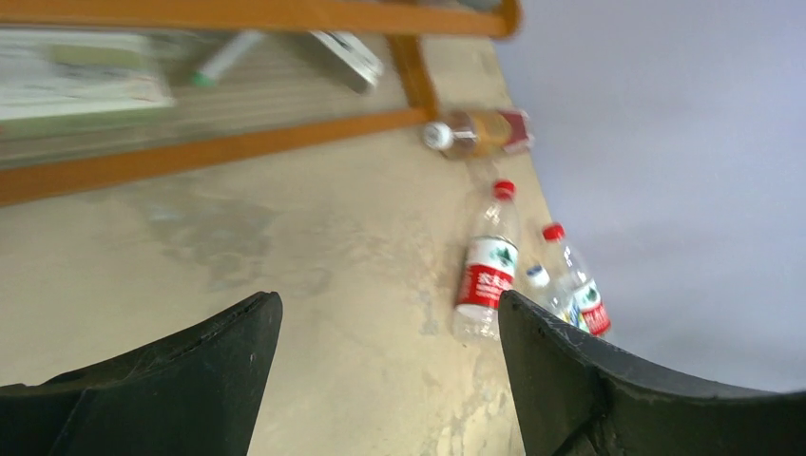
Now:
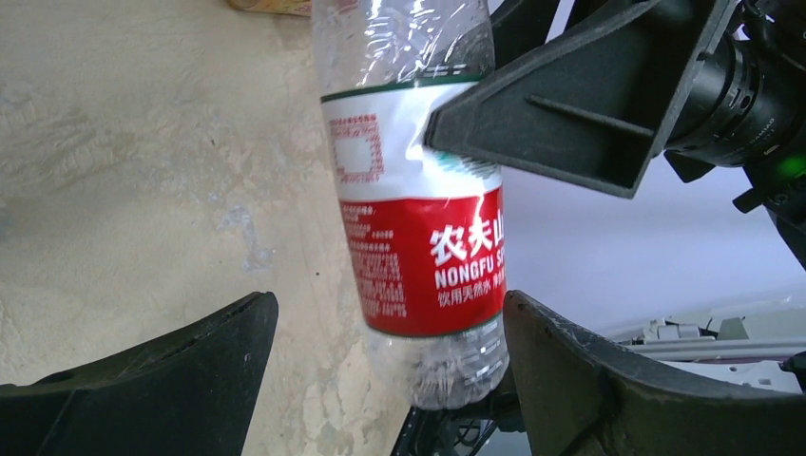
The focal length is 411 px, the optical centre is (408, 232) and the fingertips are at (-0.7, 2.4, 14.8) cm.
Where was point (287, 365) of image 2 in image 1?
[433, 406]
